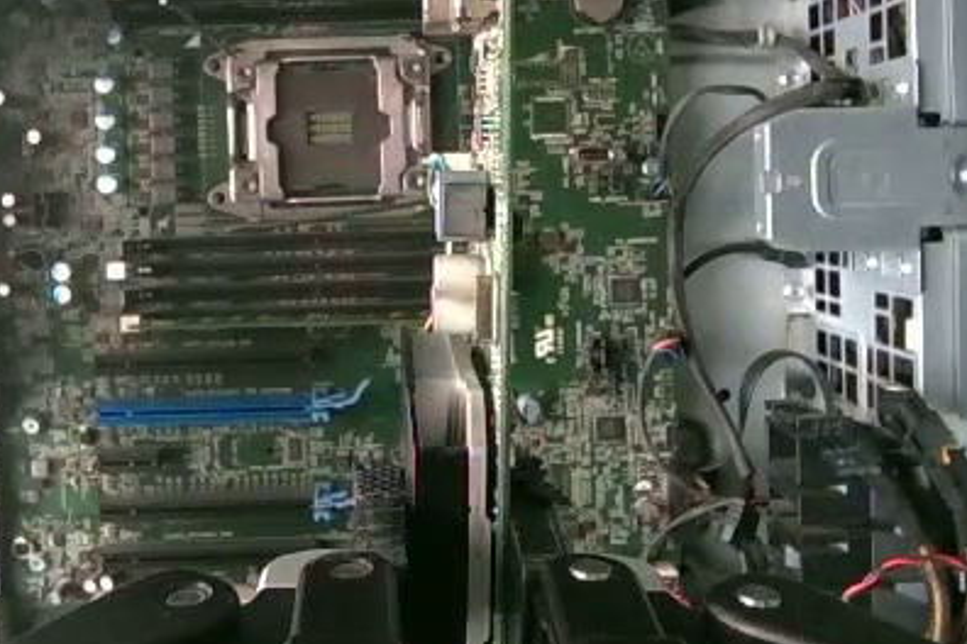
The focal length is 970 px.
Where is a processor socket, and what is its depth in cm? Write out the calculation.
Position in the image: (328, 125)
Edges: (231, 129), (429, 126)
Apparent size = √((429 − 231)² + (129 − 126)²) = 198 px
Actual size ≈ 8.2 cm
Distance = focal length × actual size / apparent size = 970 × 8.2 / 198 = 40.2 cm
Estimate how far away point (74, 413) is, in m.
0.40
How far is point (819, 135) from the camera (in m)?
0.32
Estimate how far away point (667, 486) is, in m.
0.41
